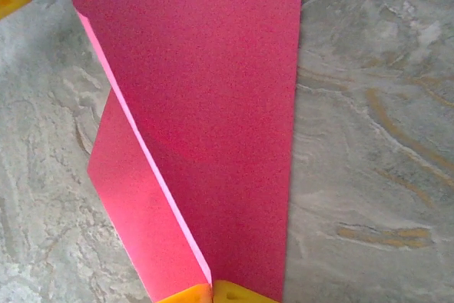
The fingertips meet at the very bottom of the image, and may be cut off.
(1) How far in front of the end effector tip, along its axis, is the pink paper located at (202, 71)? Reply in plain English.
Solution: About 5.4 cm along the axis.
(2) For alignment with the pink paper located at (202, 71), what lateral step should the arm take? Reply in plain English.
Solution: 0.3 cm left, approximately.
